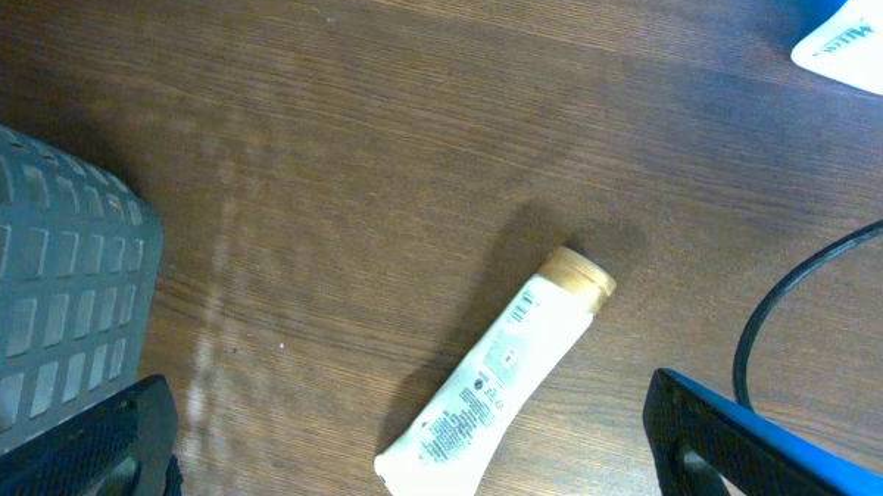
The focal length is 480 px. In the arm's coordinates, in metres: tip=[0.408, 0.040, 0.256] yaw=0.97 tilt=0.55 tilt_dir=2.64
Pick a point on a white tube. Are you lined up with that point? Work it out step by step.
White tube: at (433, 464)
Spot straight below the gripper: (432, 310)
Error right in the picture ≈ 0.002 m
Error up in the picture ≈ -0.099 m
Picture right, in the arm's axes = (cos(yaw), sin(yaw)) = (cos(0.97), sin(0.97)) = (0.565, 0.825)
Picture up, in the arm's axes = (-sin(yaw), cos(yaw)) = (-0.825, 0.565)
Move = error right × picture right + error up × picture up = 0.002 × (0.565, 0.825) + (-0.099) × (-0.825, 0.565) = (0.083, -0.054) m
New position = tip + move = (0.408, 0.040) + (0.083, -0.054) = (0.491, -0.014) m
Distance to move = √(0.083² + (-0.054)²) = 0.099 m
Lined up (within 0.02 m)? 0.099 ≥ 0.02, so no
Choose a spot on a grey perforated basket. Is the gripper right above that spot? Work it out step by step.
Grey perforated basket: at (50, 233)
Spot straight below the gripper: (432, 310)
Error right in the picture ≈ -0.188 m
Error up in the picture ≈ 0.044 m
Picture right, in the arm's axes = (cos(yaw), sin(yaw)) = (cos(0.97), sin(0.97)) = (0.565, 0.825)
Picture up, in the arm's axes = (-sin(yaw), cos(yaw)) = (-0.825, 0.565)
Move = error right × picture right + error up × picture up = -0.188 × (0.565, 0.825) + 0.044 × (-0.825, 0.565) = (-0.143, -0.130) m
New position = tip + move = (0.408, 0.040) + (-0.143, -0.130) = (0.265, -0.090) m
Distance to move = √((-0.143)² + (-0.130)²) = 0.193 m
Lined up (within 0.02 m)? 0.193 ≥ 0.02, so no
